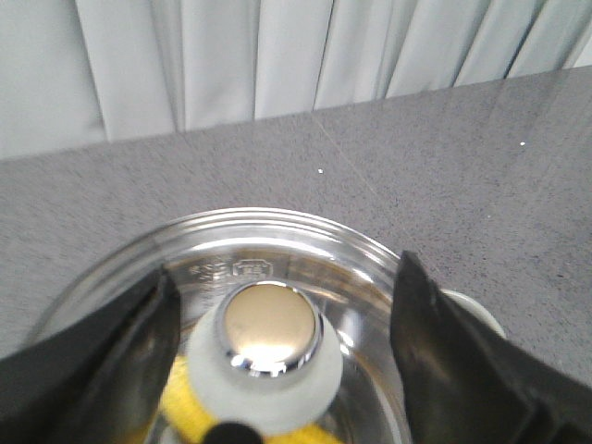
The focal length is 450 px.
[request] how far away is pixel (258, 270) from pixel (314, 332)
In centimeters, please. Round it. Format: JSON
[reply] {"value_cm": 13}
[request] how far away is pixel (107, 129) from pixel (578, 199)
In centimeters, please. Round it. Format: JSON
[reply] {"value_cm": 59}
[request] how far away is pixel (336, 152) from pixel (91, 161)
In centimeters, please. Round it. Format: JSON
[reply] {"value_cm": 30}
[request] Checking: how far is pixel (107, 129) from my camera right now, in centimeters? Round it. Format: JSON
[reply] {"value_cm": 54}
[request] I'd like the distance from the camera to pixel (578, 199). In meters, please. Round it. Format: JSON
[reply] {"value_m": 0.58}
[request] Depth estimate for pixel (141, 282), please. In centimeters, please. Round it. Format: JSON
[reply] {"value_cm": 10}
